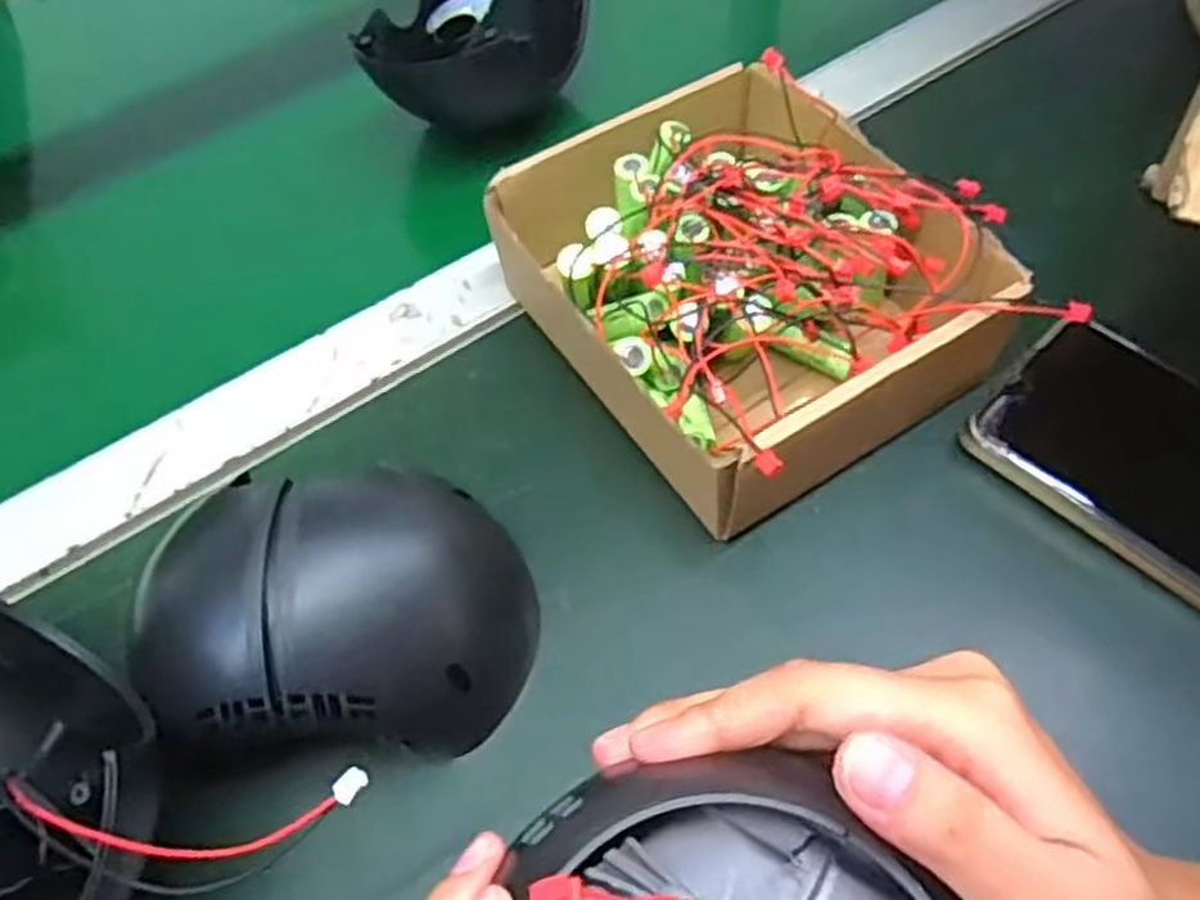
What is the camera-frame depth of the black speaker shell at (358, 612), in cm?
29.4
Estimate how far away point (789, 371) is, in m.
0.323
